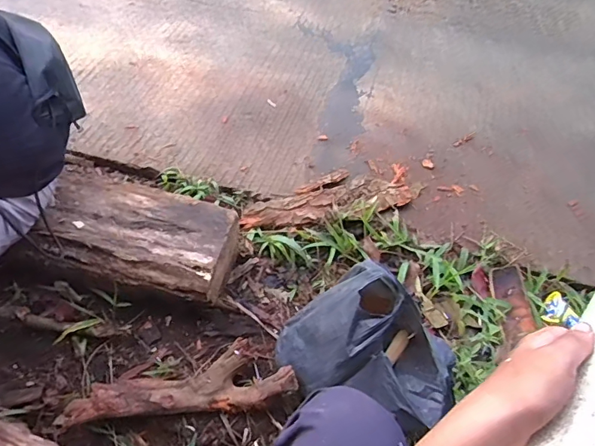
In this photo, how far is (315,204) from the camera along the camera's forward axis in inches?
43.06

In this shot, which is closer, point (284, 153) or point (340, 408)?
point (340, 408)

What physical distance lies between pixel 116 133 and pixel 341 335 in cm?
86.0

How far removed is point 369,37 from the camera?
1560 millimetres

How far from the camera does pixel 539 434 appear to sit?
1.096ft

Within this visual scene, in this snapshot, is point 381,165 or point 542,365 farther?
point 381,165

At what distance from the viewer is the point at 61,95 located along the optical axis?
81.6 cm

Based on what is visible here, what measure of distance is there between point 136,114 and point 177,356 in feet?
2.382

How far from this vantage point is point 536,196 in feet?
3.781

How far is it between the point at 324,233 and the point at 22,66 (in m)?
0.669

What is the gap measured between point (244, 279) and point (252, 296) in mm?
48

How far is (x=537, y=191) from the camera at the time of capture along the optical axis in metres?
1.156

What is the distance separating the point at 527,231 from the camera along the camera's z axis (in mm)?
1124

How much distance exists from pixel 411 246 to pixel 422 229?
0.189ft

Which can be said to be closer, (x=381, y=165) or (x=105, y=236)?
(x=105, y=236)

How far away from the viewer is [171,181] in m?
1.126

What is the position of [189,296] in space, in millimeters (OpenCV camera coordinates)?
(-202, 138, 853)

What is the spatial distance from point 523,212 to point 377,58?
0.686 m

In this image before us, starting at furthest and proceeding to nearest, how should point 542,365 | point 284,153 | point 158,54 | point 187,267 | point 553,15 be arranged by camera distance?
1. point 553,15
2. point 158,54
3. point 284,153
4. point 187,267
5. point 542,365

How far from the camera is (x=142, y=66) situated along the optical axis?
142.5 centimetres

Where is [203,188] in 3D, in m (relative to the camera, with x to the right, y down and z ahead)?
(-0.231, -0.086, 1.126)

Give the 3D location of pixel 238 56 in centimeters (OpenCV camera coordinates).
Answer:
(-18.9, -53.1, 145.6)

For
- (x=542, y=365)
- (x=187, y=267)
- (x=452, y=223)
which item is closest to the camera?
(x=542, y=365)
